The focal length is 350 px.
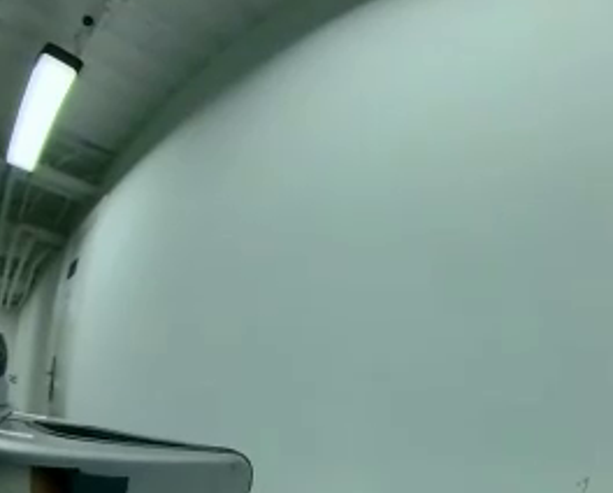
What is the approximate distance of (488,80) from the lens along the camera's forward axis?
57.7 cm

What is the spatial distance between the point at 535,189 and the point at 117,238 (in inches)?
76.96

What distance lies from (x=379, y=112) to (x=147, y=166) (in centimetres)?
152.6

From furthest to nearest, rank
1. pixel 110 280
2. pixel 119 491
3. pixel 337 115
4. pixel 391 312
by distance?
pixel 110 280, pixel 337 115, pixel 391 312, pixel 119 491

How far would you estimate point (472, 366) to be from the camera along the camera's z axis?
1.340 feet

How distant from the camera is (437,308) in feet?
1.573

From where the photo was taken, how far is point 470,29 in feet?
2.184

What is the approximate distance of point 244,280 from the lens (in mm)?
862

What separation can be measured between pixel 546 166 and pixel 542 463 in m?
0.420

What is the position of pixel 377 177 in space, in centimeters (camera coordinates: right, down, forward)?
(12.7, -13.1, 66.9)

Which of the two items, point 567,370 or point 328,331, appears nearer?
point 567,370

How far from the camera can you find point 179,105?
1909mm

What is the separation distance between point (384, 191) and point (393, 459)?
45.9cm

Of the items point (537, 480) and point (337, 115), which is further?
point (337, 115)

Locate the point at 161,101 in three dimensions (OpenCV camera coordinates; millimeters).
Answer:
(-919, -908, 2292)

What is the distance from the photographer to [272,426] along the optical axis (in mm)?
638

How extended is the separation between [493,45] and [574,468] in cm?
74.2

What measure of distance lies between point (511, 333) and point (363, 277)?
0.907 feet

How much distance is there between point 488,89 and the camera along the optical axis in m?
0.568

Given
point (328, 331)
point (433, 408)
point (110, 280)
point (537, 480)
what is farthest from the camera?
point (110, 280)

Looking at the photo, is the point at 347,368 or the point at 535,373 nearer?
the point at 535,373

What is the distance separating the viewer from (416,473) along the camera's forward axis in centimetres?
40.4

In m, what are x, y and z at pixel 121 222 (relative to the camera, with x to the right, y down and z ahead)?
(-0.972, -0.157, 1.934)
